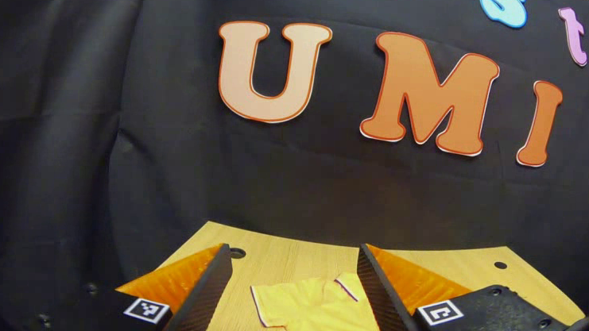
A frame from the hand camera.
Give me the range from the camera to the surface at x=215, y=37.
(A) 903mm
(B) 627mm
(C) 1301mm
(B)
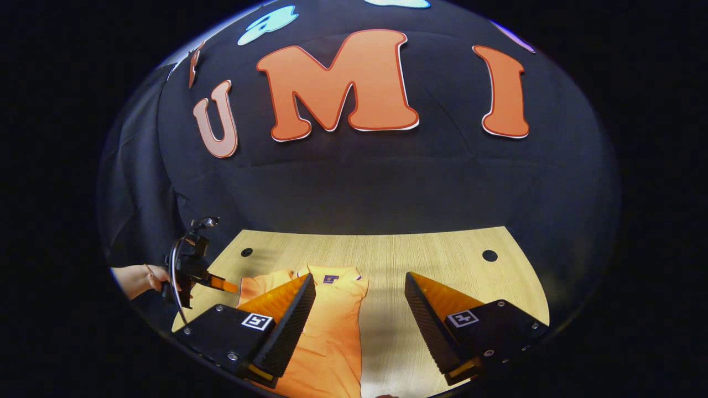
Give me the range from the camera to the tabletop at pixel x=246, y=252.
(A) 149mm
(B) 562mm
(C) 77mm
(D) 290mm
(B)
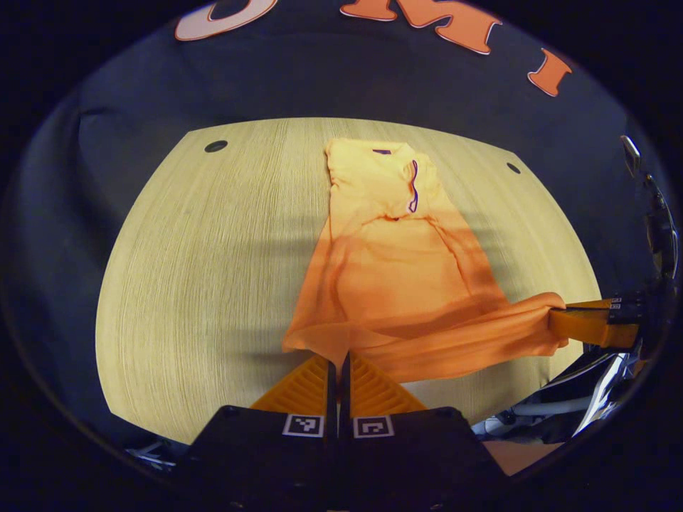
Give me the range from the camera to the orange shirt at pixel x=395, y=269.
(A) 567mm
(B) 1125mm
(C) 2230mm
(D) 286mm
(D)
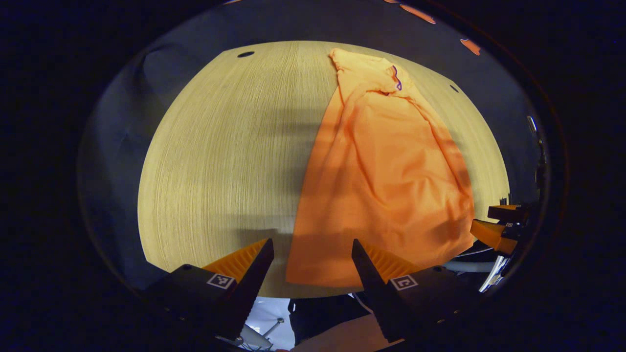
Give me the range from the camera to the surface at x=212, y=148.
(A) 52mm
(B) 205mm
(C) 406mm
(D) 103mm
(B)
